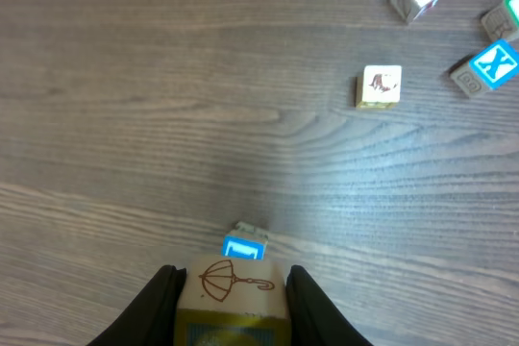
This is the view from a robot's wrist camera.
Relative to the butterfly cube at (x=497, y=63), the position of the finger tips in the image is lower.
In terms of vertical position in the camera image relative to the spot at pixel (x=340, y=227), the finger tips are further down.
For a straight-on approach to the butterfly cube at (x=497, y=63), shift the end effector 22.2 cm to the right and 4.2 cm up.
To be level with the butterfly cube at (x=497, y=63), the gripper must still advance 19.4 cm.
